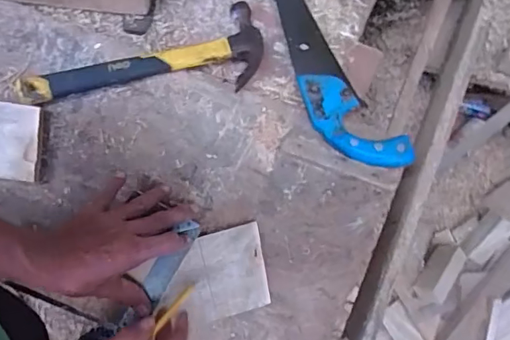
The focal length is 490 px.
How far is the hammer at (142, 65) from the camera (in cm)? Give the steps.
Edge pixels: (31, 104), (256, 27)
Physical span across the line of sight: about 32.7 cm
Span in pixels = sqrt((256 - 31)^2 + (104 - 27)^2) = 238 px
Depth = focal length * physical span / span in pixels = 490 * 32.7 / 238 = 67.3 cm
